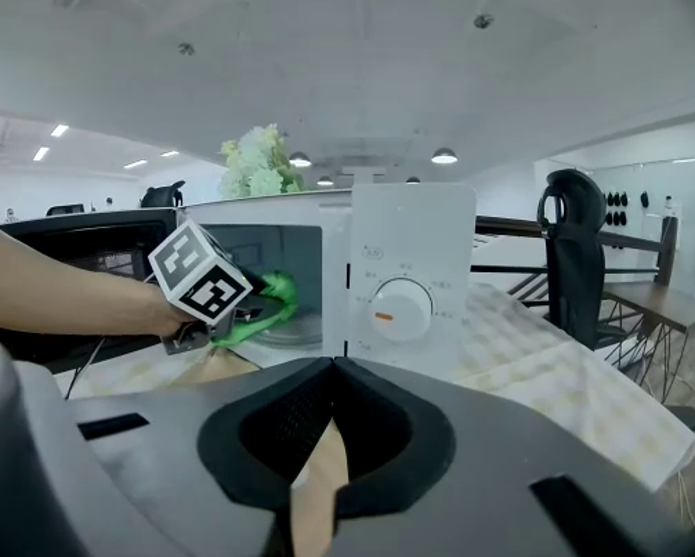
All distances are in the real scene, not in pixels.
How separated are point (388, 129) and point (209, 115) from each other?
411.4 centimetres

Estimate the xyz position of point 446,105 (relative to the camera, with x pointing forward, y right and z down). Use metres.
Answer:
(3.209, 2.089, -3.419)

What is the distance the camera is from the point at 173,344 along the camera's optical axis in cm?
22.0

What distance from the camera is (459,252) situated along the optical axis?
12.5 centimetres

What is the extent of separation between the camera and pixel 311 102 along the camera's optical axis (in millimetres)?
3363

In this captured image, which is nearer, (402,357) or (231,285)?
(402,357)

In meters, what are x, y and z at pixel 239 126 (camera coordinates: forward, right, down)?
(3.675, -2.445, -3.442)

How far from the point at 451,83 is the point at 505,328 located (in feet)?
14.259

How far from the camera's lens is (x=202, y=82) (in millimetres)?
2135

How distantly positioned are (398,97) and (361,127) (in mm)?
1345

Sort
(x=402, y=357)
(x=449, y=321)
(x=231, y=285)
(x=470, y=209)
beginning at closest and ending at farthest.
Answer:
(x=470, y=209) → (x=449, y=321) → (x=402, y=357) → (x=231, y=285)

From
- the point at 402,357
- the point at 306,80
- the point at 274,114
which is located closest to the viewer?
the point at 402,357

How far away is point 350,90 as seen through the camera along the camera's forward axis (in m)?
3.052

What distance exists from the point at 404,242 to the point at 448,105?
5009 mm

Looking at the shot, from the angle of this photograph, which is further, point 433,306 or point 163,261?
point 163,261

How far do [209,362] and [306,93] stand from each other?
4.626m

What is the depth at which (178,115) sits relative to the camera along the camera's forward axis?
2555 mm

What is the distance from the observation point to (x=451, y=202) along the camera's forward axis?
119mm

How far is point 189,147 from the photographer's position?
3472mm

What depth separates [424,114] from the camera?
11.803 ft

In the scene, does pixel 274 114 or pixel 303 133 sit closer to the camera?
pixel 274 114

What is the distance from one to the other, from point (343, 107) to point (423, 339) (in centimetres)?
499.4

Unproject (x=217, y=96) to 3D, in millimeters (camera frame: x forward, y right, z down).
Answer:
(2585, -2379, -3331)
